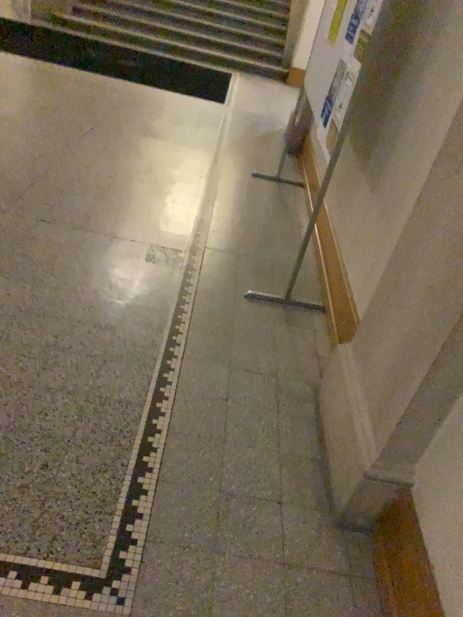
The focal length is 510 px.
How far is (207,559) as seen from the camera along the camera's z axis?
141 cm

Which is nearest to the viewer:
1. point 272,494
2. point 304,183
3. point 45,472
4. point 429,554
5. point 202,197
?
point 429,554

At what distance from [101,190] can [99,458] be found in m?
2.05

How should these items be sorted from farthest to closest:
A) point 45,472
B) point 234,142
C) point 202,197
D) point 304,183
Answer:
point 234,142 > point 304,183 > point 202,197 > point 45,472

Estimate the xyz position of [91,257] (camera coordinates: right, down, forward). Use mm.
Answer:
(-695, -220, 2549)

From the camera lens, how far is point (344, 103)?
222cm

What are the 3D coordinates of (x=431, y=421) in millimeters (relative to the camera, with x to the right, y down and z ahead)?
(532, 318, 1352)

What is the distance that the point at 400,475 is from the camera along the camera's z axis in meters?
1.47

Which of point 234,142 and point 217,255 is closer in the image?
point 217,255

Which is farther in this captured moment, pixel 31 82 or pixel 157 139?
pixel 31 82

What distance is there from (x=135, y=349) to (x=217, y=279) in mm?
725

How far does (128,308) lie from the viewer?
89.4 inches

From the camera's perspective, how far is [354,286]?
8.01 ft

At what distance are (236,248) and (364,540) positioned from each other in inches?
70.6

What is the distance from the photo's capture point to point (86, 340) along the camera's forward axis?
205 centimetres

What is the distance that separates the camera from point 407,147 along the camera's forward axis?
2.09 meters

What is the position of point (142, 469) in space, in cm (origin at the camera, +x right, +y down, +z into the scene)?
(-28, 53, 160)

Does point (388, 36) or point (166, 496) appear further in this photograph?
point (388, 36)

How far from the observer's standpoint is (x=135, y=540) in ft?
4.58

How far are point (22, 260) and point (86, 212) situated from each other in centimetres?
64

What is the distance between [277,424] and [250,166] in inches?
111

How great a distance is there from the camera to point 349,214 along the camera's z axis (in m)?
2.80

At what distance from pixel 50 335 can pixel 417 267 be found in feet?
4.56
